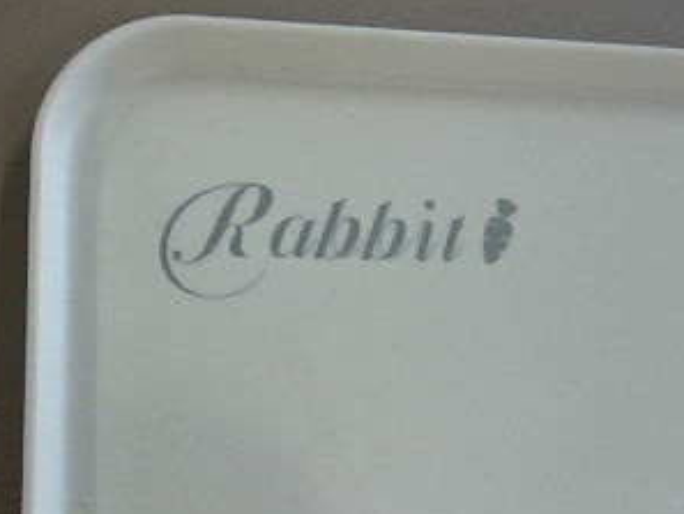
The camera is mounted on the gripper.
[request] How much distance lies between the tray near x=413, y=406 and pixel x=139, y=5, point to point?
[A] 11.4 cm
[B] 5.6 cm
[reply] [A]
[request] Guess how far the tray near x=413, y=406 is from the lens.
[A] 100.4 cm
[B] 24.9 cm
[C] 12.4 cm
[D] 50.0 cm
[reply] [B]
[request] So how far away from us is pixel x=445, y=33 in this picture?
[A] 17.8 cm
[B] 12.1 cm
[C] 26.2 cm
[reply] [C]
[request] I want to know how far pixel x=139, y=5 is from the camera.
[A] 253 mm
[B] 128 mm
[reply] [A]
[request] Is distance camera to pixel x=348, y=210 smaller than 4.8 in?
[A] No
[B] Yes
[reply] [A]
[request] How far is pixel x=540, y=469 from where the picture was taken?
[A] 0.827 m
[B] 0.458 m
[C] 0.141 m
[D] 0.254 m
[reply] [D]
